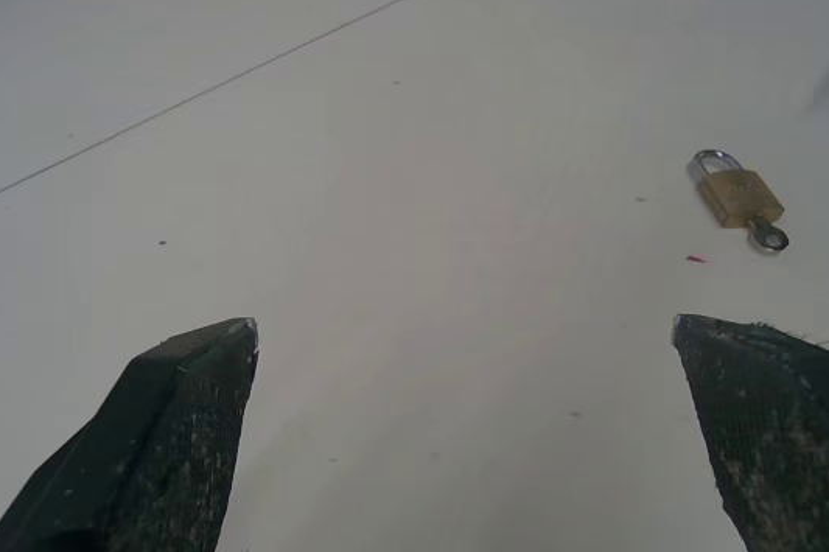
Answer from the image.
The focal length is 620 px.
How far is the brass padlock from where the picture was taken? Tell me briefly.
The brass padlock appears at a camera distance of 0.234 m.

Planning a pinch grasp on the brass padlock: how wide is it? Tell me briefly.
The estimated width of the brass padlock is 0.023 m.

